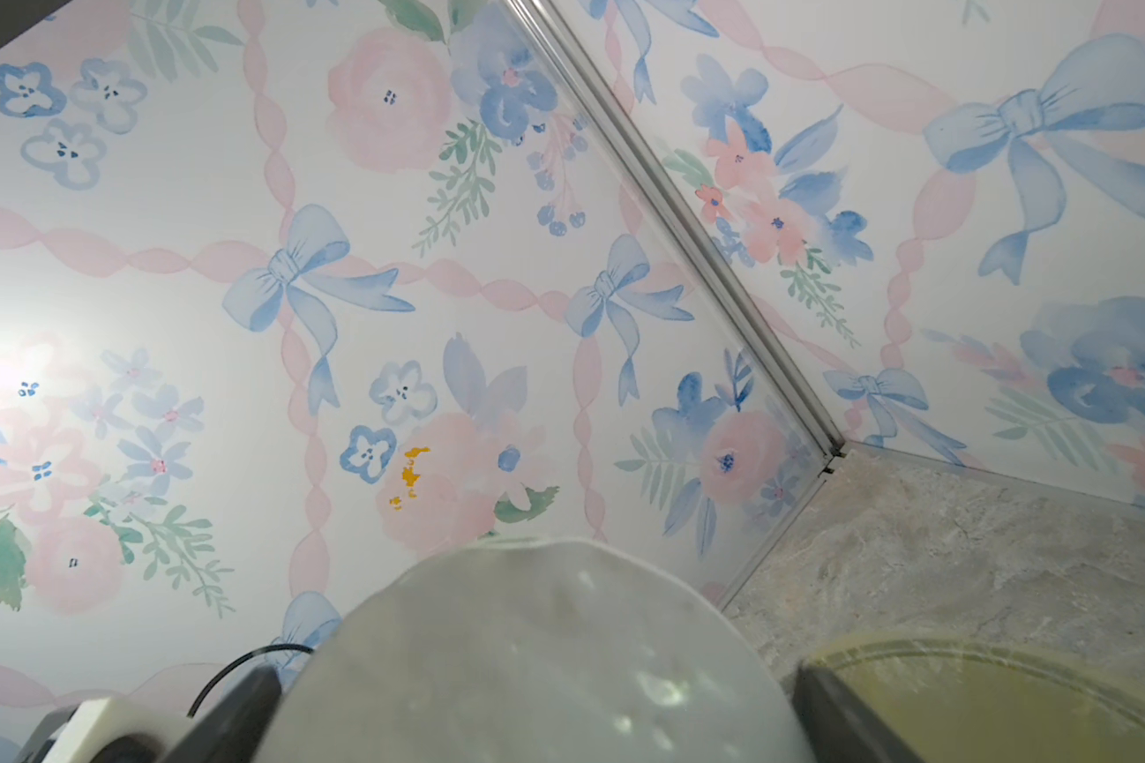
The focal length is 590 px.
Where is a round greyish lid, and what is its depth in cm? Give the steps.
Location: (522, 733)
Edges: (276, 715), (794, 715)
Span in the image = 794 - 276 = 518 px
Real span ≈ 6.8 cm
Distance from the camera = focal length · real span / span in the image = 590 · 6.8 / 518 = 7.7 cm
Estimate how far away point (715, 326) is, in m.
0.84
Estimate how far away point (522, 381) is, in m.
0.73
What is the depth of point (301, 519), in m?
0.64
